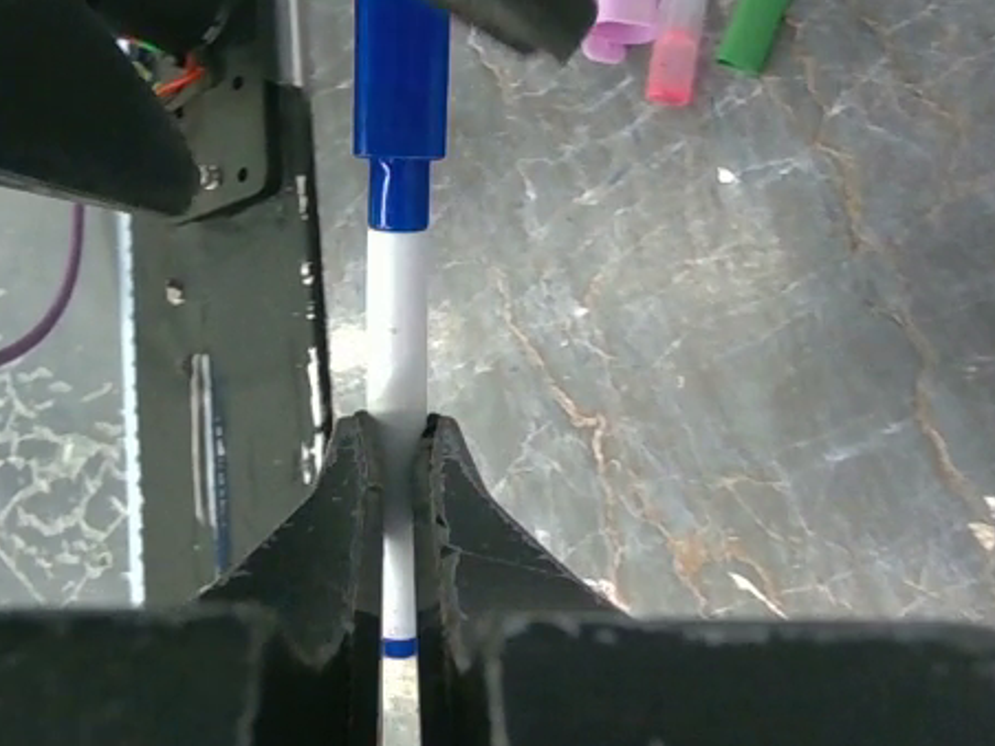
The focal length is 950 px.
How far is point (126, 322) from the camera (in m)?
0.444
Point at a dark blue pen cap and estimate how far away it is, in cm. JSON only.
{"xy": [403, 29], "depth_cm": 12.7}
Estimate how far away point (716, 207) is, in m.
0.265
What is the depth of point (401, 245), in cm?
13.6
